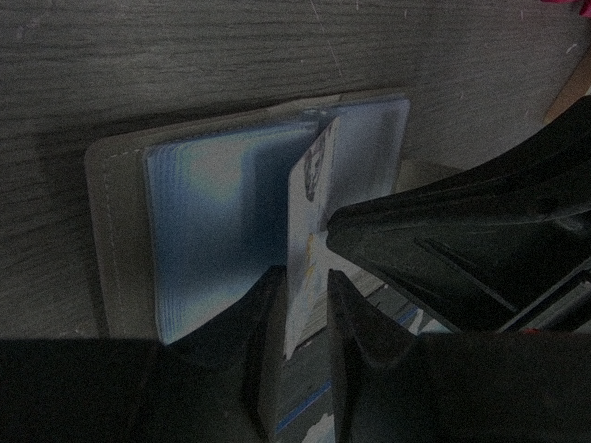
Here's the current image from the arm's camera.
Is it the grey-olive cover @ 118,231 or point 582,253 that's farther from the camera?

Point 582,253, by depth.

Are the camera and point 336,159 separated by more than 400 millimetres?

No.

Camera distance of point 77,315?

It's about 121 millimetres away.

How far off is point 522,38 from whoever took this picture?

Maybe 274 millimetres.

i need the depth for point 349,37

152 millimetres, roughly.

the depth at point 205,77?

117 millimetres from the camera.

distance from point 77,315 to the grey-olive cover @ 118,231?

Around 29 millimetres, point to point.

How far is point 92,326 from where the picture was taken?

The depth is 126 millimetres.

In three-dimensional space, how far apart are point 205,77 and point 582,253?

140 millimetres

